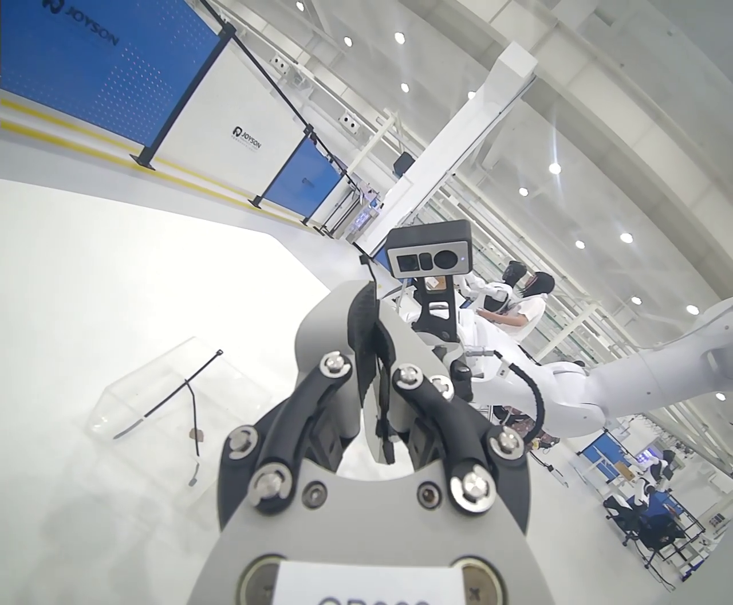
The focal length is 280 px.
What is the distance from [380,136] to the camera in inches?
192.21

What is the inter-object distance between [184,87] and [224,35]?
0.440 meters

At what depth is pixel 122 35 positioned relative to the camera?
128.4 cm

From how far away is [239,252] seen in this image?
550 millimetres

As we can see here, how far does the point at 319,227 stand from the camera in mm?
4773

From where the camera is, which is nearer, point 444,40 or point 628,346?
point 444,40

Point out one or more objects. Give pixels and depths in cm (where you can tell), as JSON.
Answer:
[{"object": "clear shallow plastic tray", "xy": [130, 389]}, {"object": "small brown scrap", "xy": [196, 435], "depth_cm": 22.0}]

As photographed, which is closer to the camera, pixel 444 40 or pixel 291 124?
pixel 291 124

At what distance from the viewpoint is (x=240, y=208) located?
2.878m

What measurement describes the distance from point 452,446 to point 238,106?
2940 millimetres

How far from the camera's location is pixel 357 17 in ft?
13.536

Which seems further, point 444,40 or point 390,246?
point 444,40

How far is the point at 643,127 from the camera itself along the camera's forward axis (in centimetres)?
311.0

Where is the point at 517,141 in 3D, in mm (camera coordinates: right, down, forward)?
(2417, -2677, 4441)

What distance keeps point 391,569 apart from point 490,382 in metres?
0.291

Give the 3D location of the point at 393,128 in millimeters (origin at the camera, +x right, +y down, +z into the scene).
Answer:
(408, -3294, 5111)

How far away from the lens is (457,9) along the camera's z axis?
138.21 inches

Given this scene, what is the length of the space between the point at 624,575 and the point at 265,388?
4.044 m
